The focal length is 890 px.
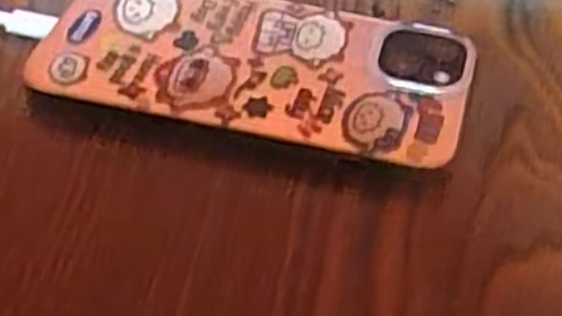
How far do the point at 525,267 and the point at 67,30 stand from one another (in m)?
0.174

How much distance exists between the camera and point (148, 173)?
11.44 inches

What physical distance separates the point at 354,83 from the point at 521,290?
9.0cm

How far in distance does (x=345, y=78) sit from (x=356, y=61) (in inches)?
0.44

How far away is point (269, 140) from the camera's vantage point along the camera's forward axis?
285 millimetres

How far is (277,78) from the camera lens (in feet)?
0.988

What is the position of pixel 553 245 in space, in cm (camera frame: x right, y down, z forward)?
(8.2, 2.7, 26.4)

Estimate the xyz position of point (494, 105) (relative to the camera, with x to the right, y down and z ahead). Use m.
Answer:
(0.073, -0.018, 0.299)

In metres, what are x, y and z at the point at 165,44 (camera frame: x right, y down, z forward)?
(-0.039, -0.039, 0.313)

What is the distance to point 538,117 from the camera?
300 mm

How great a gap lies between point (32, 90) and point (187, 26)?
5.6 centimetres

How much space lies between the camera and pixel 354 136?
28.3 centimetres

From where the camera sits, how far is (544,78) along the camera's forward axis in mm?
317

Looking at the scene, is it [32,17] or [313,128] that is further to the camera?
[32,17]

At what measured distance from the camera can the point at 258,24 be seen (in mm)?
320

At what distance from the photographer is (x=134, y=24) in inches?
12.60

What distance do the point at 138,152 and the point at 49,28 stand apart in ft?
0.208

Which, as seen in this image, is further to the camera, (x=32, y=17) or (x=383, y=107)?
(x=32, y=17)

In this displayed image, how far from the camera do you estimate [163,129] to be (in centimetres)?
29.2

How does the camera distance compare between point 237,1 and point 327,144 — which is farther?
point 237,1

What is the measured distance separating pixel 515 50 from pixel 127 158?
14.7cm
